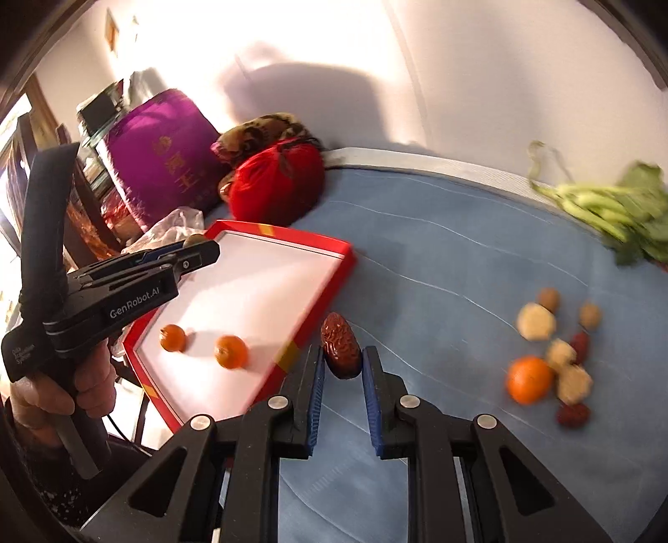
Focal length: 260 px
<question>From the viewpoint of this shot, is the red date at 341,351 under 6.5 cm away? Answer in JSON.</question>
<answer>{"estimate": false}</answer>
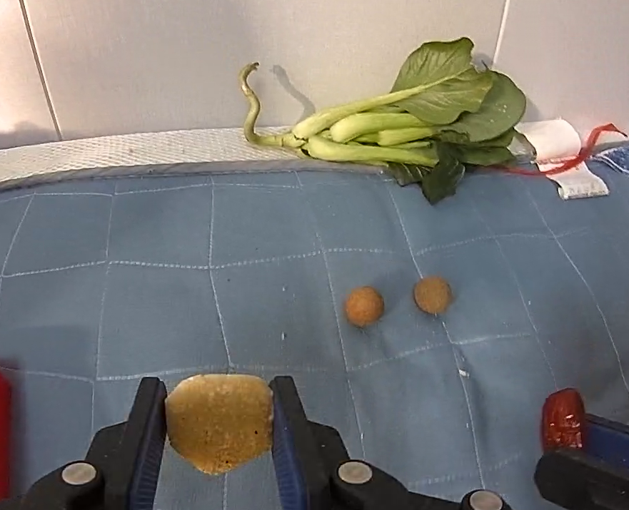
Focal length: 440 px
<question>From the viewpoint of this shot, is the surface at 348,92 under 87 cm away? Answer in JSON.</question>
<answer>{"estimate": true}</answer>
